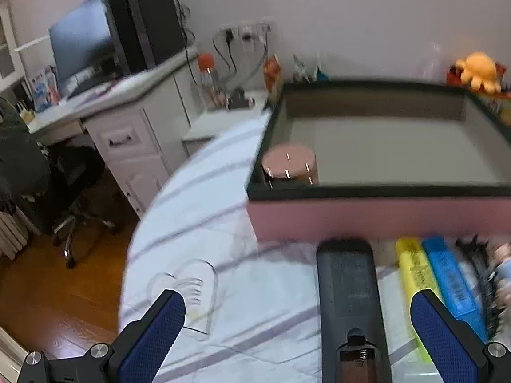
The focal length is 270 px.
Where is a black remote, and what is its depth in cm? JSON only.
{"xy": [352, 333], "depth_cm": 15.6}
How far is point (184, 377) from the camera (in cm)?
15.2
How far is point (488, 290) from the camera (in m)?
0.164
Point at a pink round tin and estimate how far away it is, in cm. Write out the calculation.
Pixel: (288, 164)
Opposite edges: (262, 161), (315, 163)
Size in the image = √((315 − 262)² + (163 − 161)²) = 53 px
Physical size ≈ 4.4 cm
Depth = focal length × physical size ÷ size in the image = 270 × 4.4 ÷ 53 = 22.4 cm
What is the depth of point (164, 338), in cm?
8.5
